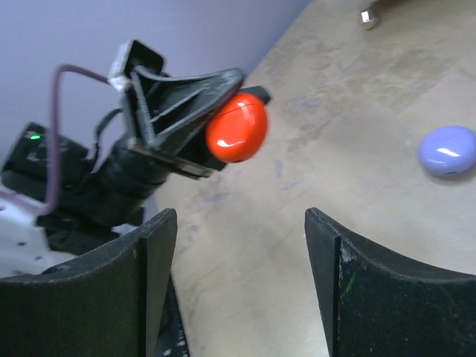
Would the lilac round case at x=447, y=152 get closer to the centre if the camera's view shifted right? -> yes
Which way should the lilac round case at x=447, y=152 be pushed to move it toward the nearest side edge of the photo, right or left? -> right
